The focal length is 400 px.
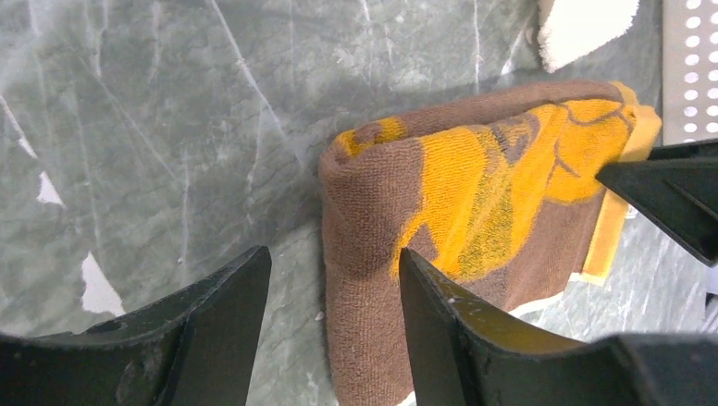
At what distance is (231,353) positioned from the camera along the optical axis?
10.2 centimetres

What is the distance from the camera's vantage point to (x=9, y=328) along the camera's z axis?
12.0cm

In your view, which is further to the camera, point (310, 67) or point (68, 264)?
point (310, 67)

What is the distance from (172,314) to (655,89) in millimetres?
433

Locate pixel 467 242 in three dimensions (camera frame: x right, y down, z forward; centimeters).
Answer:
(5.5, 2.0, 20.3)

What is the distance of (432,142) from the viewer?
0.527ft

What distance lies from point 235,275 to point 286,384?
0.10m

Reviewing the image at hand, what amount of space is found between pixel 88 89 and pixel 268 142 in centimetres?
6.3

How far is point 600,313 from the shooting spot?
365 millimetres

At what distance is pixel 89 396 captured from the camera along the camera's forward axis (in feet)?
0.17

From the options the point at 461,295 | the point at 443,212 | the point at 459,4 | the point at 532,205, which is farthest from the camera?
the point at 532,205

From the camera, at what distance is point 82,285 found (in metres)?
0.13

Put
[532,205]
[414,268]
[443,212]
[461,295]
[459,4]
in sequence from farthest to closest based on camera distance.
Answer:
[532,205], [459,4], [443,212], [414,268], [461,295]

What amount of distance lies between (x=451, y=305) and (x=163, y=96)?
0.384 feet

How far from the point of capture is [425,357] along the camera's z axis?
10.0cm

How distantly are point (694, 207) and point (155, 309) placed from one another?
291mm

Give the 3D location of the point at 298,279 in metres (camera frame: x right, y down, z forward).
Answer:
(-0.027, 0.034, 0.178)

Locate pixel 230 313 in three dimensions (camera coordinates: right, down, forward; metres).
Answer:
(-0.033, 0.029, 0.101)

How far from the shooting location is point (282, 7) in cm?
15.7

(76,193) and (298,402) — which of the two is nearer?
(76,193)

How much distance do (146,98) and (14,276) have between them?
69mm

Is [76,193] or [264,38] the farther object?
[264,38]

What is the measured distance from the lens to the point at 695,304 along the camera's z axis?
52.8 centimetres
